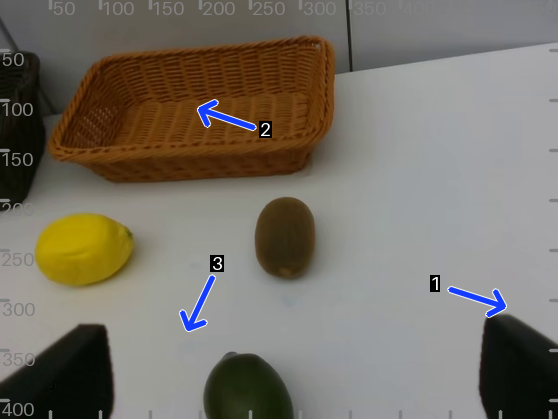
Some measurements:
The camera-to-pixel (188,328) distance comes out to 44.3 centimeters.
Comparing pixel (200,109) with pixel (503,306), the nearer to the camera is pixel (503,306).
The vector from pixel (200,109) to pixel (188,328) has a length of 31.4 centimeters.
